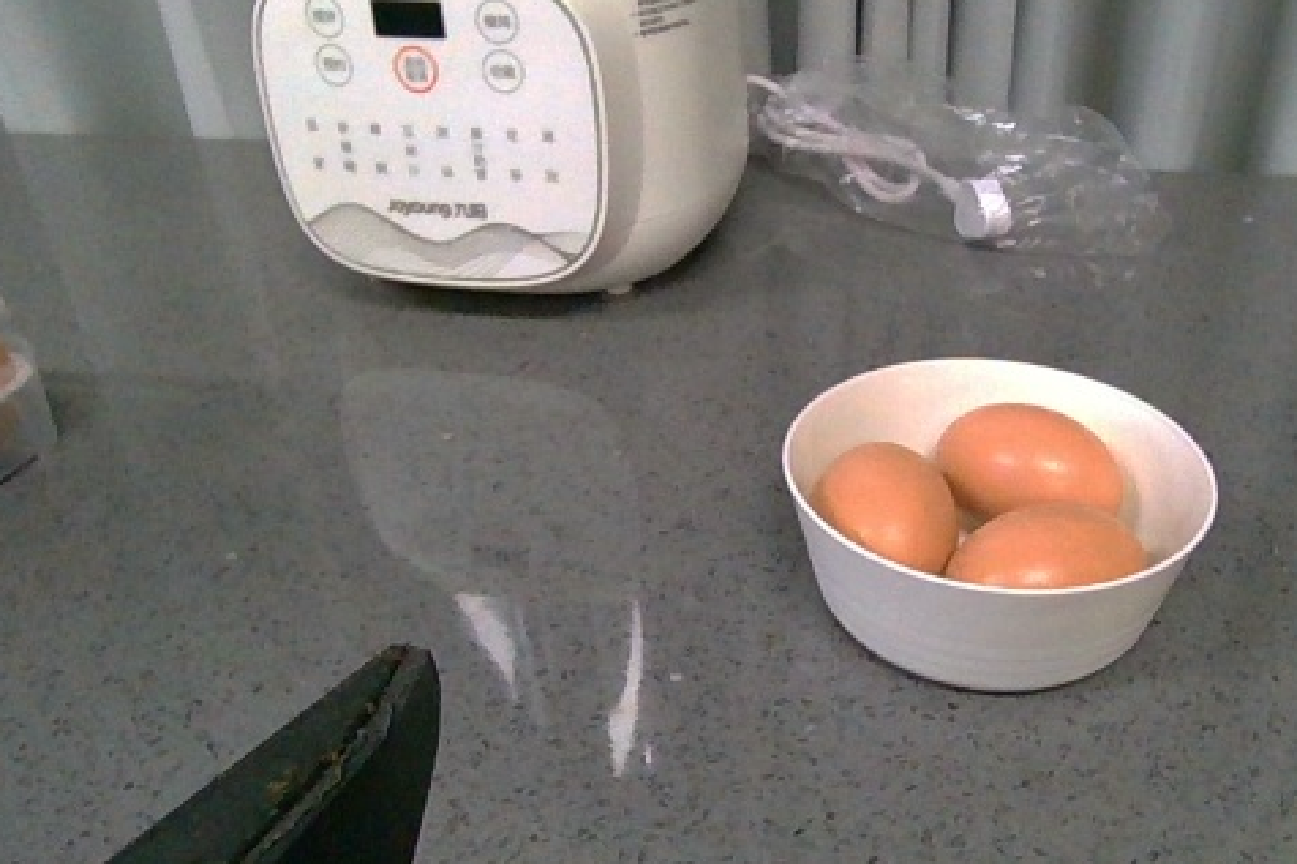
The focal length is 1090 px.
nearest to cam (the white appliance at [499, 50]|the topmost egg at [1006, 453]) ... the topmost egg
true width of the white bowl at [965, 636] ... 10.6 cm
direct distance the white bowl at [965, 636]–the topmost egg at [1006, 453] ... 7.3 cm
